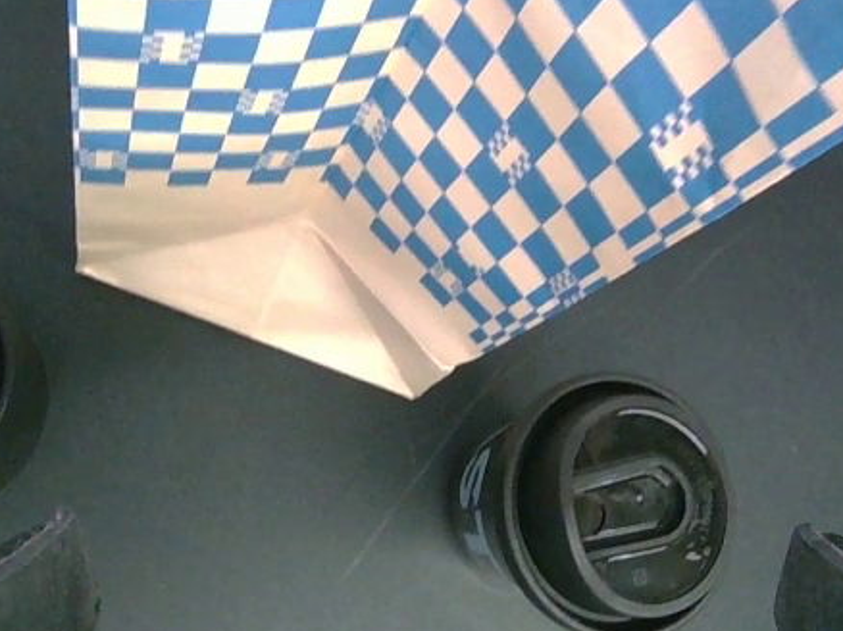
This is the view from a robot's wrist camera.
Q: Please give the horizontal and the vertical move that line up the jaws with the bag located at (407, 91). Roughly is fine.
A: 1 cm to the left, 4 cm up
Q: What is the projected distance from the fingertips to the bag located at (407, 91) along the approach direction? Roughly is fine.
A: ~12 cm
